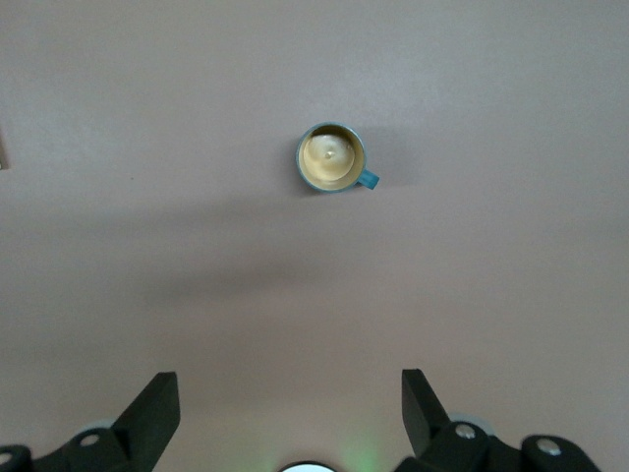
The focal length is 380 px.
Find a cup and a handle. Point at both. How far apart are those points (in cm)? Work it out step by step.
Cup: pixel (330, 156), depth ~ 53.8 cm
Handle: pixel (368, 179), depth ~ 51.7 cm
Offset in the image plane ~ 6.1 cm
Depth offset = 53.8 - 51.7 = 2.1 cm
Straight-line distance = sqrt(offset in the image plane**2 + depth offset**2) = sqrt(6.1**2 + 2.1**2) = 6.5 cm
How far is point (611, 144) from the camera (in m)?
0.525
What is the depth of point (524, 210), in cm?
55.2
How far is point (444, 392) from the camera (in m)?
0.633
